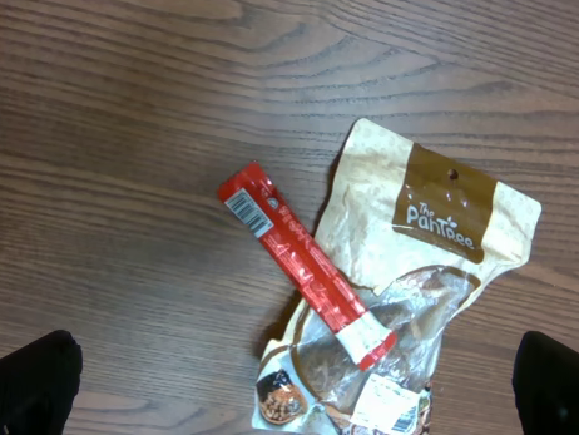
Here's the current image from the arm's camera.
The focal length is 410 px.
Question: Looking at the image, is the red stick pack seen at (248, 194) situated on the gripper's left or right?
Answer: Left

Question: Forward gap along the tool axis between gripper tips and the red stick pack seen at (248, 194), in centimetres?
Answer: 17 cm

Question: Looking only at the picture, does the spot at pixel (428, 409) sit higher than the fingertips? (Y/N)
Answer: N

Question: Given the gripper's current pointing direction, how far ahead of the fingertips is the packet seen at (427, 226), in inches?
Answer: 6 in

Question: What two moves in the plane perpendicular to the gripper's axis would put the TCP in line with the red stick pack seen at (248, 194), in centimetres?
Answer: 3 cm left, 4 cm down

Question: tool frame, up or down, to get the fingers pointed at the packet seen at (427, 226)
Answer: Down

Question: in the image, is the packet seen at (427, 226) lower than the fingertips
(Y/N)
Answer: N

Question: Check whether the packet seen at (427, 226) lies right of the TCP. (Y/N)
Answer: Y

